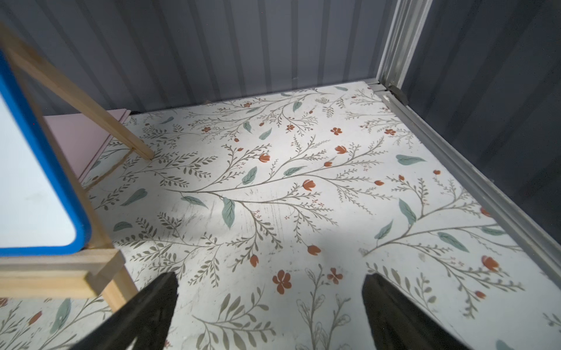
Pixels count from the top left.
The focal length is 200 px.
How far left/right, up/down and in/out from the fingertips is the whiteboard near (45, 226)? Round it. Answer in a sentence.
Relative to the gripper's fingertips, the whiteboard is positioned 0.12 metres to the left, 0.02 metres up and 0.02 metres forward.
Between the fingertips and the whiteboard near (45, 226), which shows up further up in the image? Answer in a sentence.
The whiteboard near (45, 226) is further up in the image.
